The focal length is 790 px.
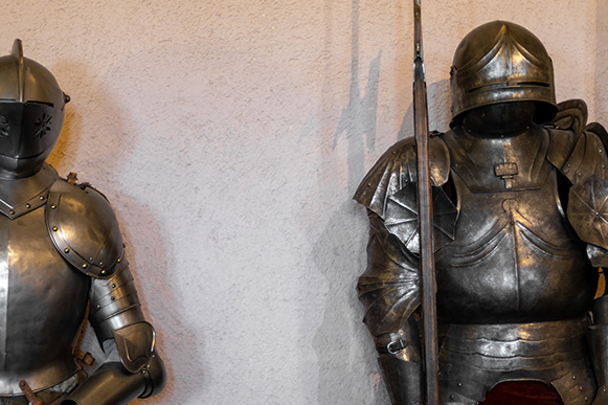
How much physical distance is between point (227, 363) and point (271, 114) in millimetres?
789

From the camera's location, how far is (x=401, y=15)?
8.53 ft

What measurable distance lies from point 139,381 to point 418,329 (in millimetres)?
783

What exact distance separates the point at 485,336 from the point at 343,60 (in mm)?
964

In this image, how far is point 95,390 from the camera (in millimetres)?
1901

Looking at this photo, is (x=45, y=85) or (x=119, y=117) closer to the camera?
(x=45, y=85)

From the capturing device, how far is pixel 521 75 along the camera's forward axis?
218 cm

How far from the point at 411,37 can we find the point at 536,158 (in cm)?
60

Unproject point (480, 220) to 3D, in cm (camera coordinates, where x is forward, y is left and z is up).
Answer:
(221, -48, -5)

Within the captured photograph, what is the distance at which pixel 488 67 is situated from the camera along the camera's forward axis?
220 centimetres

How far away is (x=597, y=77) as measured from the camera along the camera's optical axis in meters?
2.68

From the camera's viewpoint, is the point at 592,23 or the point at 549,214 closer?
the point at 549,214

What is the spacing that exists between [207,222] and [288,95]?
47 centimetres

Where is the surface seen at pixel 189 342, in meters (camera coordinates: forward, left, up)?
(2.40, 0.35, -0.43)

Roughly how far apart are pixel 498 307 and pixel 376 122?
713mm

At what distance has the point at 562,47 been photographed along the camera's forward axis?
8.77ft

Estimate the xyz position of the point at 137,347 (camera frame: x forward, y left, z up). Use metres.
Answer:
(1.99, 0.43, -0.37)

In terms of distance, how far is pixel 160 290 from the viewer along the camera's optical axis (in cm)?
239

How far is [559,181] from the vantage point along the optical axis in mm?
2291

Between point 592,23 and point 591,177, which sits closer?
point 591,177

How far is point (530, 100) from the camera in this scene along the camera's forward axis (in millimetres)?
2202
